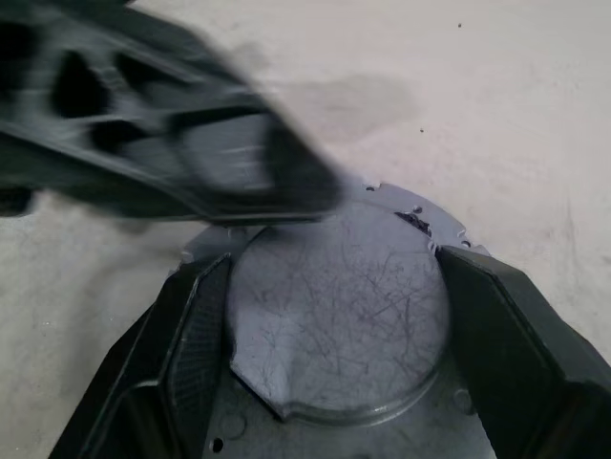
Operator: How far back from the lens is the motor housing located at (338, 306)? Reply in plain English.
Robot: The camera sees the motor housing located at (338, 306) at a depth of 9.1 centimeters.
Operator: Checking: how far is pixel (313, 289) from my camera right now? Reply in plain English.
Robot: Pixel (313, 289) has a depth from the camera of 9.3 centimeters.
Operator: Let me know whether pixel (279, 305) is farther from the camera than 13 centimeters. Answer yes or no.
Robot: no
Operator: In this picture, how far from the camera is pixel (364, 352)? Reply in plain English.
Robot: Pixel (364, 352) is at a depth of 8.5 centimeters.
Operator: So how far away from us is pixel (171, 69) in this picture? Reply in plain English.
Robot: The camera is separated from pixel (171, 69) by 6.5 centimeters.
